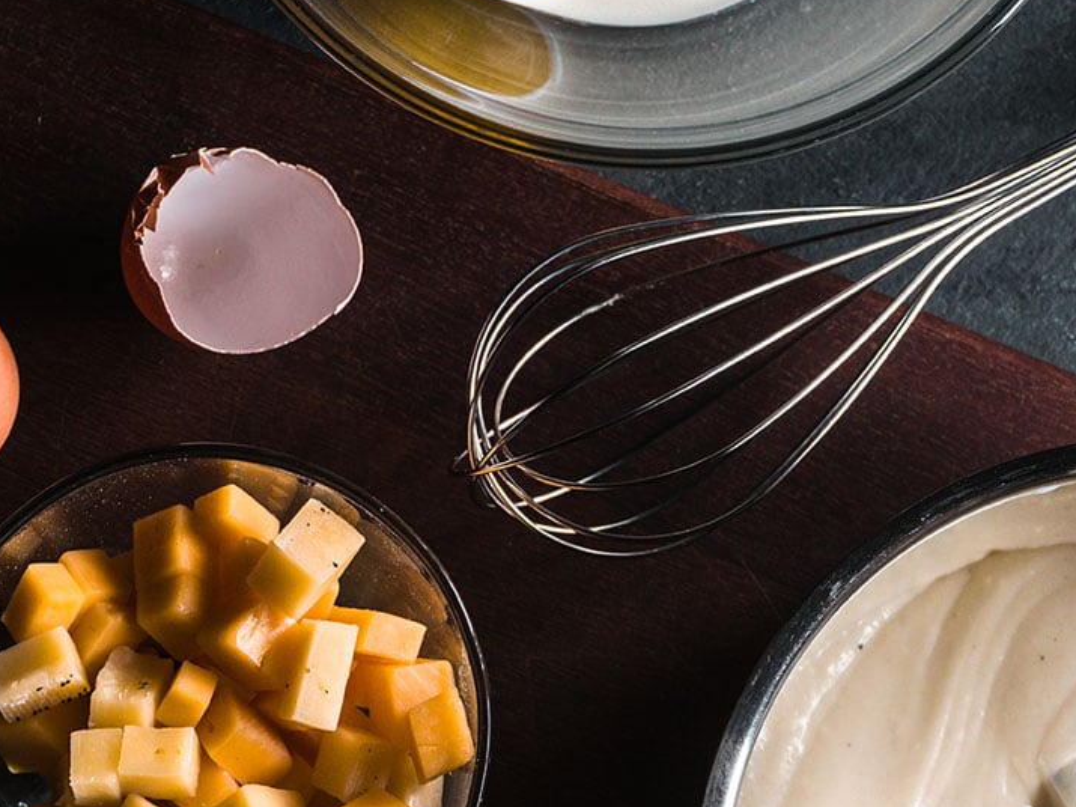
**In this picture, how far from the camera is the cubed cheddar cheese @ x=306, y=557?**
16.2 inches.

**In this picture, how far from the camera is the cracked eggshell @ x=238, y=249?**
16.7 inches.

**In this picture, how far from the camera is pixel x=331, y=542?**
16.4 inches.

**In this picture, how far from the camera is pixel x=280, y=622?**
16.2 inches.

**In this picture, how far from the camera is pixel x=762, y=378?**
17.4 inches.

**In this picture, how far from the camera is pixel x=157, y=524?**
16.4 inches.

